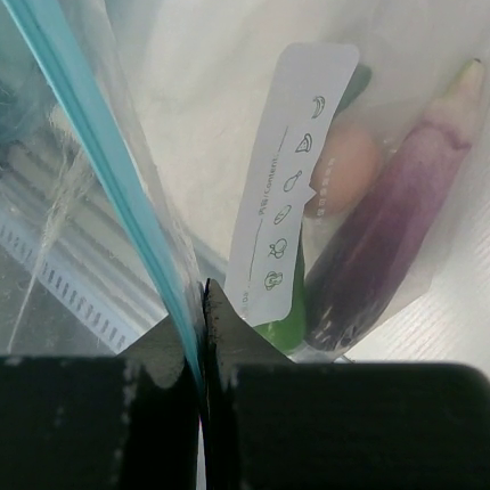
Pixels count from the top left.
The purple eggplant is roughly 0.04 m across.
Based on the photo, the length of the purple eggplant is estimated at 0.18 m.
The estimated depth of the purple eggplant from the camera is 0.27 m.
